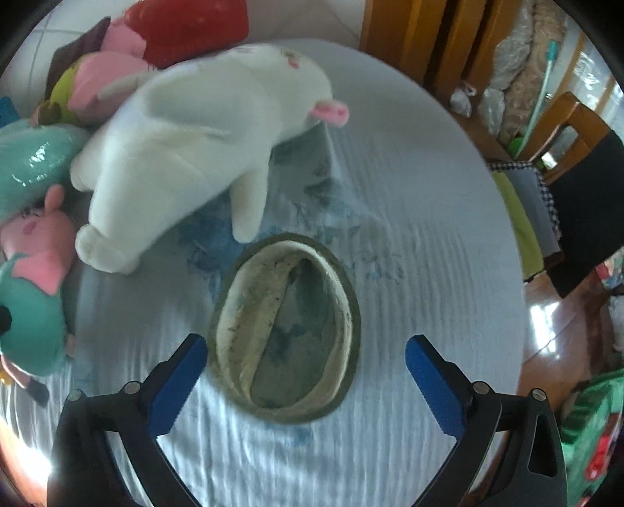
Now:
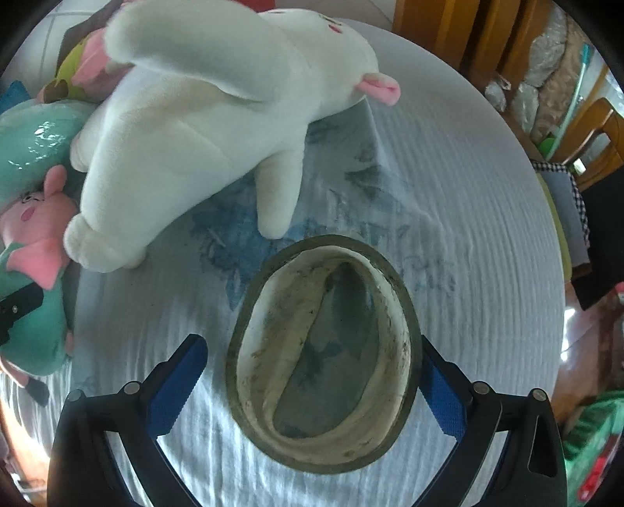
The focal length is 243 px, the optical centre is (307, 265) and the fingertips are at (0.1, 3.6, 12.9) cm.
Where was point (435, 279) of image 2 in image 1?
[383, 269]
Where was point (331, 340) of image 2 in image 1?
[295, 323]
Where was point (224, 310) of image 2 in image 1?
[207, 304]
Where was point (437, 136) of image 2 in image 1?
[389, 148]
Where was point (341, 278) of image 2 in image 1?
[302, 272]
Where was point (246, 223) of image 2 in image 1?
[223, 232]
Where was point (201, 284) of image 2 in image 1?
[188, 284]
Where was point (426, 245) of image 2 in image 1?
[374, 241]
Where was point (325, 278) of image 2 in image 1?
[288, 272]
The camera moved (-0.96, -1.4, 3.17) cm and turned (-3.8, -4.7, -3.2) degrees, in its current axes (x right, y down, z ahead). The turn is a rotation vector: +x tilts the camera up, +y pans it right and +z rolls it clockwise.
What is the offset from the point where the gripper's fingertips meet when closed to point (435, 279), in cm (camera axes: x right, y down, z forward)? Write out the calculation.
Same point in image 1: (383, 269)
Lens distortion: too large to triangulate
Depth by eye ≈ 13.9 cm
Right of the camera ≈ 8.1 cm
Down from the camera ≈ 0.9 cm
Offset = (right, down, depth) - fingertips = (8.1, 0.9, 13.9) - (0.1, 3.6, 12.9) = (8.0, -2.7, 1.0) cm
Would the fingertips close on that exact spot? no
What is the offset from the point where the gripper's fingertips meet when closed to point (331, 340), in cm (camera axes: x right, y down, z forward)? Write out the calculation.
Same point in image 1: (295, 323)
Lens distortion: small
Corrected for the turn = (295, 323) rotated by (3.8, 4.7, 3.2) degrees = (312, 306)
Shift in y = 306 - 340 = -34 px
Pixels from centre = 306 - 265 = 41 px
Depth = (focal length × move down - pixels from centre × move ahead) / shift = (243 × (-1.4) - 41 × 3.17) / (-34) = (-340.2 - 129.97) / (-34) = -470.17 / (-34) = 13.8 cm
Right of the camera = (x - centre x) × depth / focal length = (331 - 307) × 13.8 / 243 = 1.4 cm
Down from the camera = (y - centre y) × depth / focal length = (340 - 265) × 13.8 / 243 = 4.3 cm
Offset = (right, down, depth) - fingertips = (1.4, 4.3, 13.8) - (0.1, 3.6, 12.9) = (1.3, 0.7, 0.9) cm
Would the fingertips close on that exact spot? maybe
